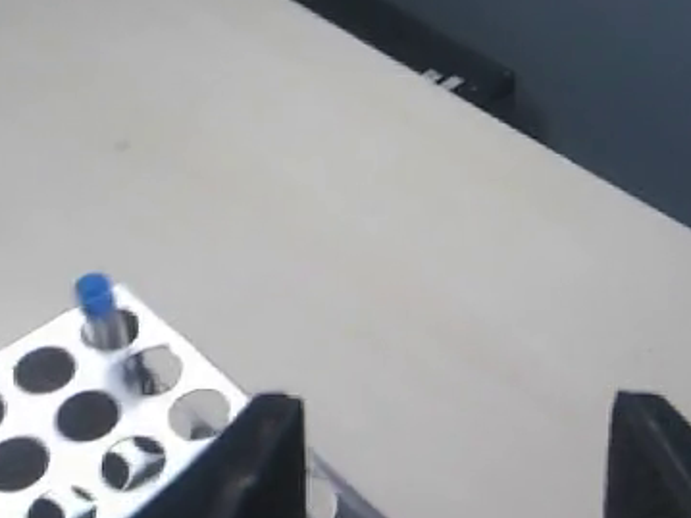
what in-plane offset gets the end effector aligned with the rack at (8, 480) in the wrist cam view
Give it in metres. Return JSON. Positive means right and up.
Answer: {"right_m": -0.142, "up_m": -0.115}
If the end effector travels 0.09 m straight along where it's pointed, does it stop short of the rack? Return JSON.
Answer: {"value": true}
